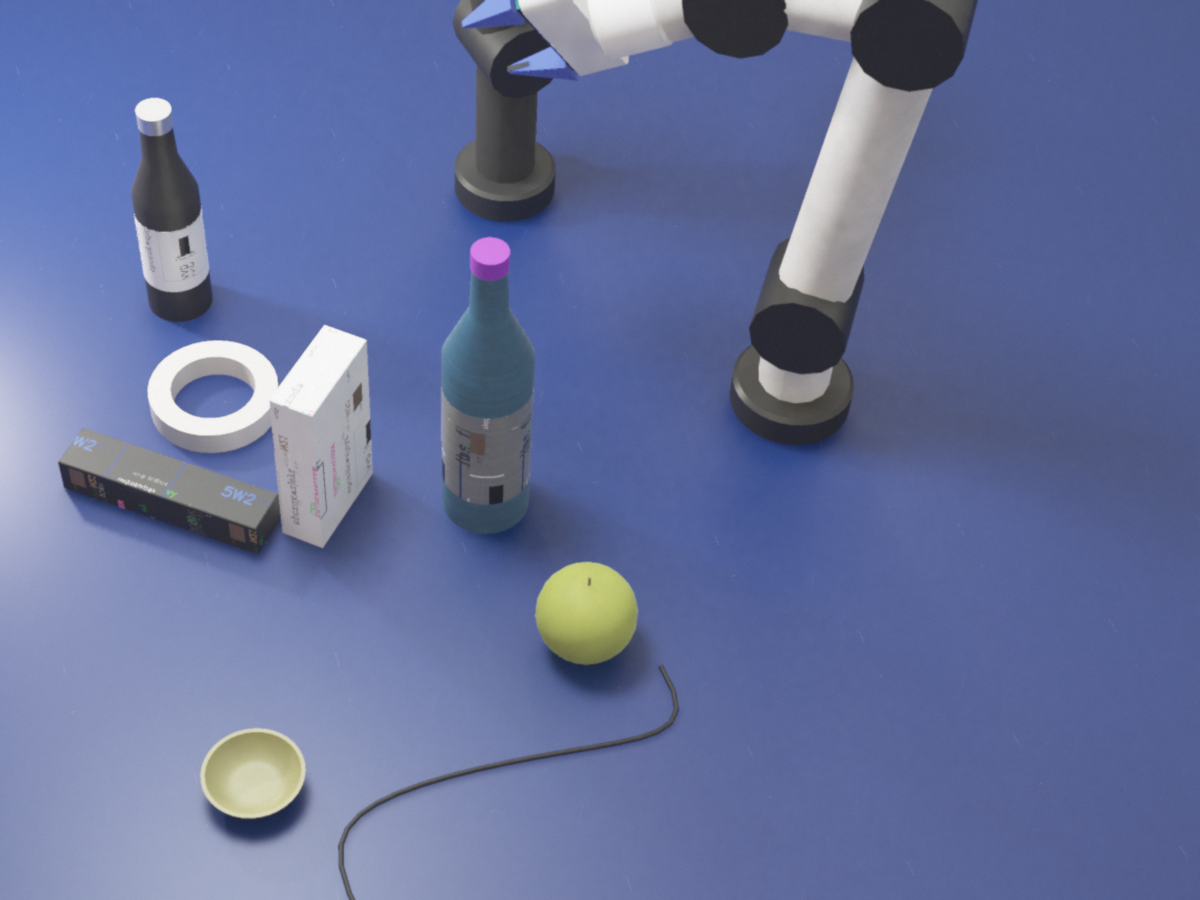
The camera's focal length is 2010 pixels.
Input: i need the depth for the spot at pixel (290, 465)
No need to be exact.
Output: 1.7 metres
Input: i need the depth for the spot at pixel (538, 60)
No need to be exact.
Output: 1.7 metres
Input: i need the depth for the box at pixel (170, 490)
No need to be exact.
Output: 1.7 metres
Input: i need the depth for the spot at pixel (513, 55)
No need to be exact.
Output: 1.8 metres
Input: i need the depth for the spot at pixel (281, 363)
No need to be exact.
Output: 1.9 metres
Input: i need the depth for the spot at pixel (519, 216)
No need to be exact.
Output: 2.0 metres
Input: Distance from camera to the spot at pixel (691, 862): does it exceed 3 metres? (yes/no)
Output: No
